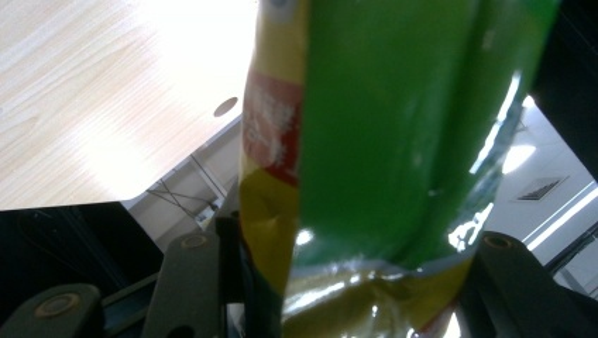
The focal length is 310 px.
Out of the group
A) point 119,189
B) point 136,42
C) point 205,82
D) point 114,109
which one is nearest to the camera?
point 136,42

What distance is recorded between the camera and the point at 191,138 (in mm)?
646

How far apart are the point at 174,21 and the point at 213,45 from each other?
0.283 feet

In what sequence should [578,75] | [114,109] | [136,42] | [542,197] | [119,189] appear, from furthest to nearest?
[542,197] → [578,75] → [119,189] → [114,109] → [136,42]

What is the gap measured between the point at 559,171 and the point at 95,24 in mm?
3400

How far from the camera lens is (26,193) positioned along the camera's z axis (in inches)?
16.00

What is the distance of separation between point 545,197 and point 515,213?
0.869 feet

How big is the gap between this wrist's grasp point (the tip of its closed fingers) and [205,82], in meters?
0.394

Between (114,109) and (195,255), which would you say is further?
(114,109)

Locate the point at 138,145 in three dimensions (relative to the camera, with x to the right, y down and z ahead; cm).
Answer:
(-26.4, -3.8, 50.5)

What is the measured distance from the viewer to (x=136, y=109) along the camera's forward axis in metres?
0.391

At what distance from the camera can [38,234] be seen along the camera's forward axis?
1.378 metres

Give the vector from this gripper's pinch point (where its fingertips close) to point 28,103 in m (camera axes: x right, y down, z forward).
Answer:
(-0.244, -0.064, 0.153)

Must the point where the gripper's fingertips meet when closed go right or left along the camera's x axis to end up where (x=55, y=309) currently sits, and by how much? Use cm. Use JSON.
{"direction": "left", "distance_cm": 5.3}

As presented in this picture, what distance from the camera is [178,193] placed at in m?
2.494

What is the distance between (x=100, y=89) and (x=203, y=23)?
0.126 m

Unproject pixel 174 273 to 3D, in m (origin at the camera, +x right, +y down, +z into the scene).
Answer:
(-0.026, 0.022, 0.064)

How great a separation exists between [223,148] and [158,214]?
746 mm

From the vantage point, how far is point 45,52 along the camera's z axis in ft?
0.756

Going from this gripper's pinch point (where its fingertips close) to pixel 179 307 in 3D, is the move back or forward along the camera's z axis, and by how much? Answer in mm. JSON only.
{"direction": "back", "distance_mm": 56}

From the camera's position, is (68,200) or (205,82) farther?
(68,200)

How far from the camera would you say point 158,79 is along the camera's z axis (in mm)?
366

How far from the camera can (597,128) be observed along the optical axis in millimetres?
1294

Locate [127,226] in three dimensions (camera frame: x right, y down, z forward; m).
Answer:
(-0.956, 0.321, 1.707)

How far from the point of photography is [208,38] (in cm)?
35.6

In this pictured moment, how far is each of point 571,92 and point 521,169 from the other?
175.7 cm

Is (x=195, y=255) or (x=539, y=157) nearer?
(x=195, y=255)
